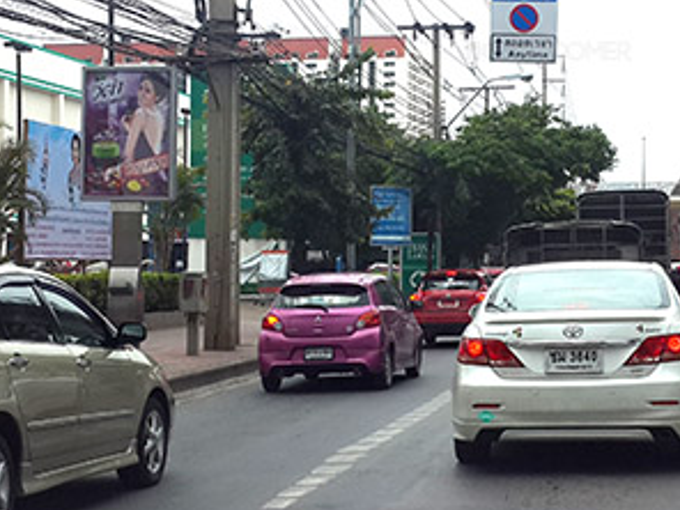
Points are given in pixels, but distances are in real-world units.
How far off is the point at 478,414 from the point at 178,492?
2180 mm

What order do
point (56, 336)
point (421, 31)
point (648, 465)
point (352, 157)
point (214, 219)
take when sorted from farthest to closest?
point (421, 31), point (352, 157), point (214, 219), point (648, 465), point (56, 336)

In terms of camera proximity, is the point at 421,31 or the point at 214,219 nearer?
the point at 214,219

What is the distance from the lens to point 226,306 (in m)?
24.3

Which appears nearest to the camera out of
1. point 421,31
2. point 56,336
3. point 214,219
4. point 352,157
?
point 56,336

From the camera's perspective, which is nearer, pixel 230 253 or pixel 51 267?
pixel 230 253

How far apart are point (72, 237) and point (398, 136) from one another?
14.1 m

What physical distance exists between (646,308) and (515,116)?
41.3 metres

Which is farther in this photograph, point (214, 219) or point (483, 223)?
point (483, 223)

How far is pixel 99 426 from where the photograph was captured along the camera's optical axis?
8.88m

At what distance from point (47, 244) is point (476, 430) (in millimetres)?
34223

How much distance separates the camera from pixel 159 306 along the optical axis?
33969 millimetres

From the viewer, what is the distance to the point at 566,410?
9931 millimetres

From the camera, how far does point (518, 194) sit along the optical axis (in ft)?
157

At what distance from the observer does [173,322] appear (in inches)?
1330

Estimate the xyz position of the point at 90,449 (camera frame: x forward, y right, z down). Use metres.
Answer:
(8.72, -1.51, 1.17)

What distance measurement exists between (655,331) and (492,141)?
37.1 metres

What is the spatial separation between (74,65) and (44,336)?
5583 centimetres

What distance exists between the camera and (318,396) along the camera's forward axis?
710 inches

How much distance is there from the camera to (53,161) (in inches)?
1959

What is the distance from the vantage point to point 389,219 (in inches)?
1524

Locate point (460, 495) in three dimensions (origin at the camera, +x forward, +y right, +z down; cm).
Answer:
(929, 77, 153)

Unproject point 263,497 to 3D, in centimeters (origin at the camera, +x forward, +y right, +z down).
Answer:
(930, -50, 155)
